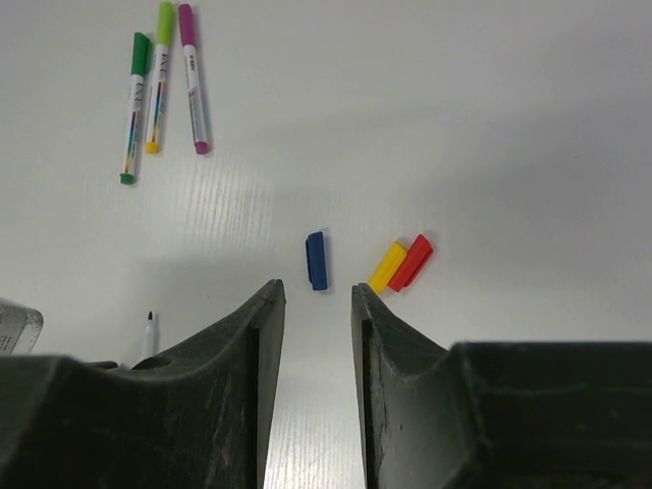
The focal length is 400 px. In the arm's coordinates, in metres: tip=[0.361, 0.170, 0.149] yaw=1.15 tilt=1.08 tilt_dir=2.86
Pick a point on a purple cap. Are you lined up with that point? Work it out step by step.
Purple cap: pixel (193, 76)
Spot straight below the gripper: (381, 299)
Gap right in the picture ≈ -0.155 m
Gap up in the picture ≈ 0.188 m
Picture right, in the arm's axes = (cos(yaw), sin(yaw)) = (cos(1.15), sin(1.15)) = (0.408, 0.913)
Picture up, in the arm's axes = (-sin(yaw), cos(yaw)) = (-0.913, 0.408)
Move = gap right · picture right + gap up · picture up = -0.155 · (0.408, 0.913) + 0.188 · (-0.913, 0.408) = (-0.235, -0.065) m
Goal = tip + move = (0.361, 0.170) + (-0.235, -0.065) = (0.126, 0.105) m
Length of the move = √((-0.235)² + (-0.065)²) = 0.244 m
Lined up (within 0.02 m)? 0.244 ≥ 0.02, so no
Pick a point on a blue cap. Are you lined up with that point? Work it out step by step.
Blue cap: pixel (317, 261)
Spot straight below the gripper: (381, 299)
Gap right in the picture ≈ -0.044 m
Gap up in the picture ≈ 0.027 m
Picture right, in the arm's axes = (cos(yaw), sin(yaw)) = (cos(1.15), sin(1.15)) = (0.408, 0.913)
Picture up, in the arm's axes = (-sin(yaw), cos(yaw)) = (-0.913, 0.408)
Move = gap right · picture right + gap up · picture up = -0.044 · (0.408, 0.913) + 0.027 · (-0.913, 0.408) = (-0.043, -0.029) m
Goal = tip + move = (0.361, 0.170) + (-0.043, -0.029) = (0.318, 0.141) m
Length of the move = √((-0.043)² + (-0.029)²) = 0.052 m
Lined up (within 0.02 m)? 0.052 ≥ 0.02, so no
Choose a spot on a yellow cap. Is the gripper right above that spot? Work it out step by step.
Yellow cap: pixel (387, 266)
Spot straight below the gripper: (381, 299)
Gap right in the picture ≈ 0.006 m
Gap up in the picture ≈ 0.023 m
Picture right, in the arm's axes = (cos(yaw), sin(yaw)) = (cos(1.15), sin(1.15)) = (0.408, 0.913)
Picture up, in the arm's axes = (-sin(yaw), cos(yaw)) = (-0.913, 0.408)
Move = gap right · picture right + gap up · picture up = 0.006 · (0.408, 0.913) + 0.023 · (-0.913, 0.408) = (-0.019, 0.015) m
Goal = tip + move = (0.361, 0.170) + (-0.019, 0.015) = (0.342, 0.185) m
Length of the move = √((-0.019)² + 0.015²) = 0.024 m
Lined up (within 0.02 m)? 0.024 ≥ 0.02, so no
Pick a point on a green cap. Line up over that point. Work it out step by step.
Green cap: pixel (141, 55)
Spot straight below the gripper: (381, 299)
Gap right in the picture ≈ -0.209 m
Gap up in the picture ≈ 0.218 m
Picture right, in the arm's axes = (cos(yaw), sin(yaw)) = (cos(1.15), sin(1.15)) = (0.408, 0.913)
Picture up, in the arm's axes = (-sin(yaw), cos(yaw)) = (-0.913, 0.408)
Move = gap right · picture right + gap up · picture up = -0.209 · (0.408, 0.913) + 0.218 · (-0.913, 0.408) = (-0.284, -0.102) m
Goal = tip + move = (0.361, 0.170) + (-0.284, -0.102) = (0.077, 0.068) m
Length of the move = √((-0.284)² + (-0.102)²) = 0.302 m
Lined up to begin with (within 0.02 m)? 0.302 ≥ 0.02, so no
